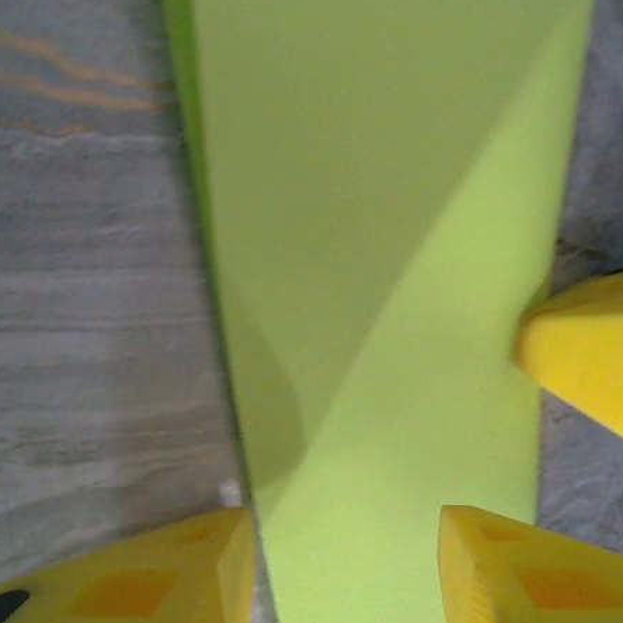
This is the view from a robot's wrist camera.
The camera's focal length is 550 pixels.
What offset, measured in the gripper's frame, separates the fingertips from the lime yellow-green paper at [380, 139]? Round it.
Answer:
right by 1 centimeter, up by 6 centimeters, forward by 3 centimeters
